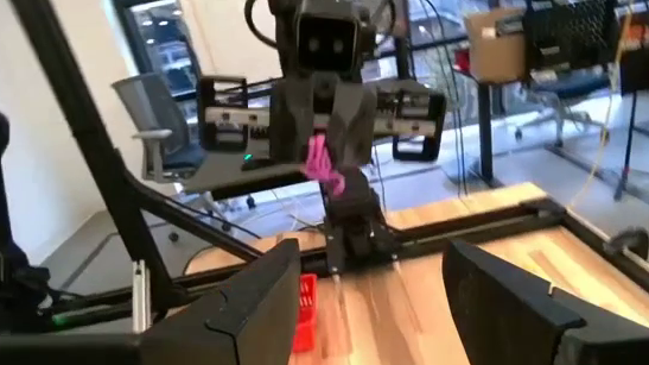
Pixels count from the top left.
Question: What depth would a depth sensor at the camera report for the point at (x=516, y=43)?
Answer: Approximately 6.7 feet.

Question: What depth would a depth sensor at the camera report for the point at (x=74, y=5)?
Answer: Approximately 9.9 feet.

Question: What depth would a depth sensor at the camera report for the point at (x=180, y=126)?
Answer: Approximately 9.6 feet.

